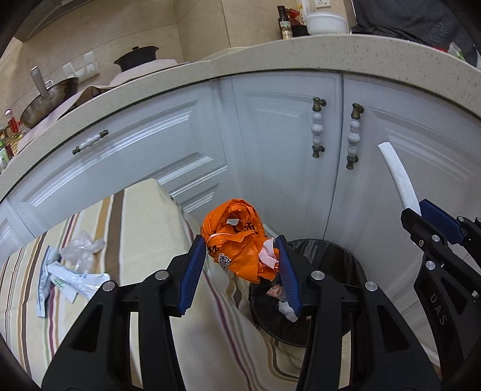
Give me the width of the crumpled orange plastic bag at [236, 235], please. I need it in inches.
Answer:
roughly 1.4 inches
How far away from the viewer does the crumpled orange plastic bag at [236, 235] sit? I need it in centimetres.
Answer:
roughly 10.8 centimetres
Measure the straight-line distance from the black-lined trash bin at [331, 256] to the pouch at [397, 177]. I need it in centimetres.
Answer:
roughly 35.3 centimetres
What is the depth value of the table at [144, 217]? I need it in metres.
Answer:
roughly 0.256 metres
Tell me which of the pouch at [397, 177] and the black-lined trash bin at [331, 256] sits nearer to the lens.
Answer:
the pouch
